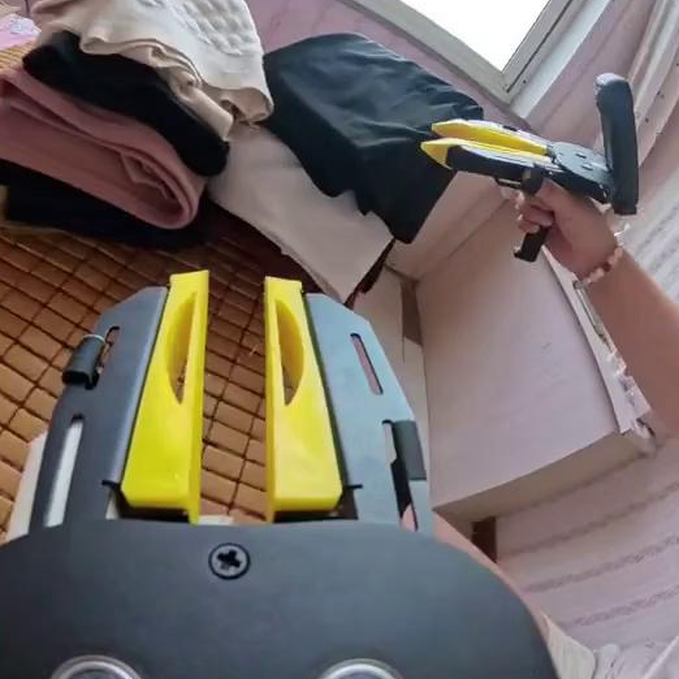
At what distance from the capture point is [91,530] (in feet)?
0.152

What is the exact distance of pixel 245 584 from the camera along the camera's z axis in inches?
1.90

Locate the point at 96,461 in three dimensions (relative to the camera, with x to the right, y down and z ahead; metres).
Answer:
(-0.045, 0.026, 0.059)

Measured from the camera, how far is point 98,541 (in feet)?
0.149

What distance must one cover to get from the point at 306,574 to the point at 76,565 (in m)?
0.035

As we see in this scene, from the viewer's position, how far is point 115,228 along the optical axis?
0.251 metres

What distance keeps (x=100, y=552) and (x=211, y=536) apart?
0.058ft

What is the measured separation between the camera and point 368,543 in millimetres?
57

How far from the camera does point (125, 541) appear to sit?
0.154ft

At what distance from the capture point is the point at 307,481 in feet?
0.231

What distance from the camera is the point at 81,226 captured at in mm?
235

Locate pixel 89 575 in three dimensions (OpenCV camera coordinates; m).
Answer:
(-0.034, 0.038, 0.041)

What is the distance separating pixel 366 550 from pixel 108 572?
0.040m

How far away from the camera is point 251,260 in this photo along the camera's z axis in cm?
33.5

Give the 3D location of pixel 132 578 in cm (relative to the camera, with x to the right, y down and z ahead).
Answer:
(-2.8, 3.7, 4.4)
